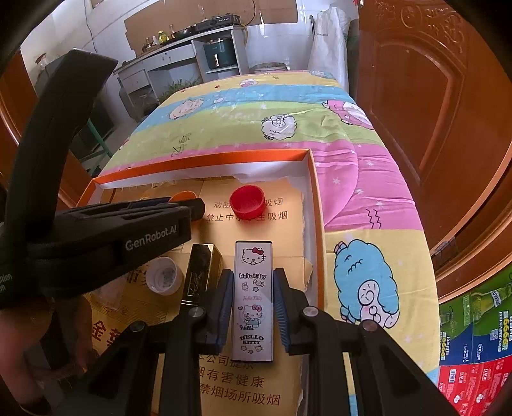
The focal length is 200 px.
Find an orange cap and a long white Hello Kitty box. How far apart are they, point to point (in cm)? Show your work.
Orange cap: at (184, 194), depth ≈ 17.8 cm
Long white Hello Kitty box: at (254, 301), depth ≈ 11.1 cm
Gap in the image plane ≈ 10.0 cm
Depth gap = 17.8 - 11.1 = 6.7 cm
Distance = √(gap in the image plane² + depth gap²) = √(10.0² + 6.7²) = 12.0 cm
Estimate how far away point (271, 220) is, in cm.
16.1
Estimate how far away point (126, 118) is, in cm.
194.4
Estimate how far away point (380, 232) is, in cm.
14.4
